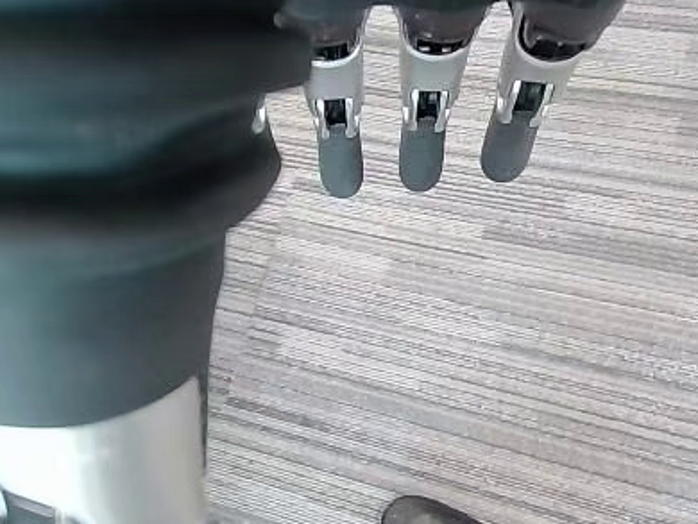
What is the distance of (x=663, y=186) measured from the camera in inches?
22.82

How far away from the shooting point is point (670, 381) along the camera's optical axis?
0.521 meters

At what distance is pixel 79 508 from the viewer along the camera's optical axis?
0.060 m

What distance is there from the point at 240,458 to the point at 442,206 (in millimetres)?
332

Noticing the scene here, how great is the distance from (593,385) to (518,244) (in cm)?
15.2

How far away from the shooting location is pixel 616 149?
598mm

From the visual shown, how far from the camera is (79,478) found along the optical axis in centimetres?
5.9

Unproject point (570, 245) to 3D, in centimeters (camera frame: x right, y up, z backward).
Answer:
(21.3, 1.3, -57.3)

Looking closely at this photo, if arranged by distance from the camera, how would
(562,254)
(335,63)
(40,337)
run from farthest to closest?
(562,254) > (335,63) > (40,337)

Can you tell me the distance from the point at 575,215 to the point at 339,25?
501mm

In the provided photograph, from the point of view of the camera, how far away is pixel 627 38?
635 millimetres

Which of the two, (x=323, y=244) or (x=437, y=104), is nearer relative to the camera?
(x=437, y=104)

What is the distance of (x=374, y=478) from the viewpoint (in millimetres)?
523

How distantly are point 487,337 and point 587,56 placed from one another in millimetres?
312

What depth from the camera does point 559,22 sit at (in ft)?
0.413

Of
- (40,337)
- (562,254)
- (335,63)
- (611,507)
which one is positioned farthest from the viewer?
(562,254)

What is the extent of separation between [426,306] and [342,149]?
1.324 feet

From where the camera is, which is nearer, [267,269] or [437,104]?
[437,104]

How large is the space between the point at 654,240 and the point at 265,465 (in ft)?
1.416

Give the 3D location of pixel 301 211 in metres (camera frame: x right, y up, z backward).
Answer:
(-0.052, 0.053, -0.625)

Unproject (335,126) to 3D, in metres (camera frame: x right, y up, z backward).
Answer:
(-0.004, 0.040, -0.177)

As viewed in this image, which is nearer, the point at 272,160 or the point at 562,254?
the point at 272,160

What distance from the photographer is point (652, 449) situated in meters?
0.506
